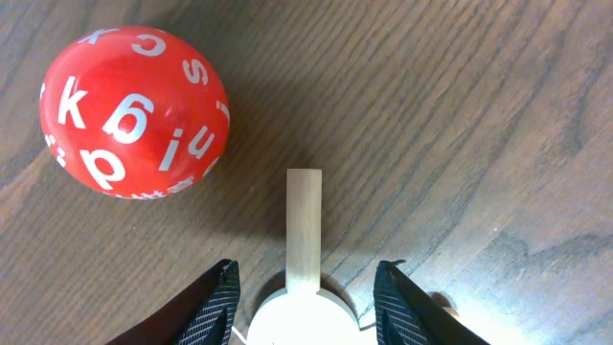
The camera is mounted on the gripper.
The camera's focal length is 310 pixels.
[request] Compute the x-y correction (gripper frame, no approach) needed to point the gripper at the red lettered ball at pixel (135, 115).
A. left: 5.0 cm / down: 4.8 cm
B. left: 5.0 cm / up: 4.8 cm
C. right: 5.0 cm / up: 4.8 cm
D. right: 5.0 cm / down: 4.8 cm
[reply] B
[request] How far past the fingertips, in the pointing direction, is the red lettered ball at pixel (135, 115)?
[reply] 1.8 cm.
